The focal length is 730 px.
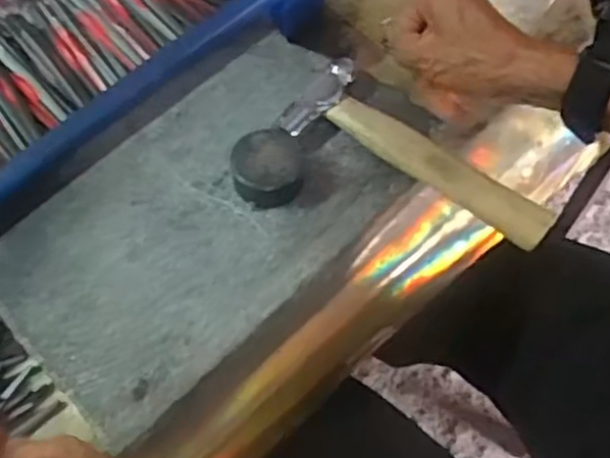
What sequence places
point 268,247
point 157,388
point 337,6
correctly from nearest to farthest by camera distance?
point 157,388
point 268,247
point 337,6

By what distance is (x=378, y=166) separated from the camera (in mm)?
402

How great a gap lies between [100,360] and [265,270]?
0.093 metres

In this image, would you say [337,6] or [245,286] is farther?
[337,6]

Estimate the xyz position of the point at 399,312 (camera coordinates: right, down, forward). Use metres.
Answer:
(0.061, 0.054, 0.473)

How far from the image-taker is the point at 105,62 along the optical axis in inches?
18.16

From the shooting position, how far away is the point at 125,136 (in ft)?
1.354

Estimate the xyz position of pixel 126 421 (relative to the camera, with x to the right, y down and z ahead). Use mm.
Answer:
(-82, 89, 334)

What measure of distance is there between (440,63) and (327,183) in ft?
0.352

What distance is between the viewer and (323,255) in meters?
0.378

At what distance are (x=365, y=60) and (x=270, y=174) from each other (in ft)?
0.566

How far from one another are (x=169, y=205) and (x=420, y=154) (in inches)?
5.35

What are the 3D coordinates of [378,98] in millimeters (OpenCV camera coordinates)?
(43, -76, 429)

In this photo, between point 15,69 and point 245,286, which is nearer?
point 245,286

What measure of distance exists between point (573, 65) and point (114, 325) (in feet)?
0.909

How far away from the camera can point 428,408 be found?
3.083 ft

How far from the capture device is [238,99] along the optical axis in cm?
42.6

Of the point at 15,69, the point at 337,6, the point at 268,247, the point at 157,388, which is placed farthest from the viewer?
the point at 337,6

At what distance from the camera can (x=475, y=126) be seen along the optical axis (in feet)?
1.615

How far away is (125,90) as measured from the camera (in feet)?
1.371

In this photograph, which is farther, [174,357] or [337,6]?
[337,6]

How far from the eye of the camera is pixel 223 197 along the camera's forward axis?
0.393 meters

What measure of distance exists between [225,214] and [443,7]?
0.180 metres
